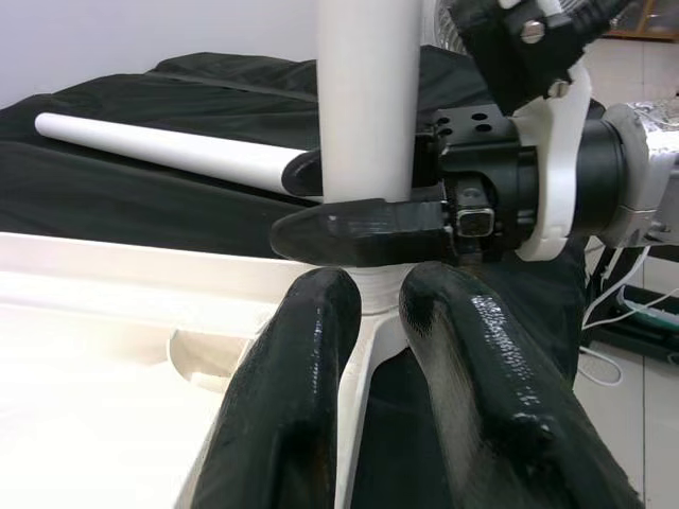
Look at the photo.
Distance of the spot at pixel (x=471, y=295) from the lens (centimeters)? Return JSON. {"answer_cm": 7.4}
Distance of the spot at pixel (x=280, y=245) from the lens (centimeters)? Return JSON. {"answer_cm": 16.3}
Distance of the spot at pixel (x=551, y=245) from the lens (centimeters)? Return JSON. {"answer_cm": 15.4}
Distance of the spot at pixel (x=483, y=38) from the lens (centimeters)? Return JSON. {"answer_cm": 11.9}
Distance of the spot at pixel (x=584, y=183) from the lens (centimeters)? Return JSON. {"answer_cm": 14.9}
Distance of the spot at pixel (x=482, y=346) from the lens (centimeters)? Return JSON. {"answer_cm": 6.3}
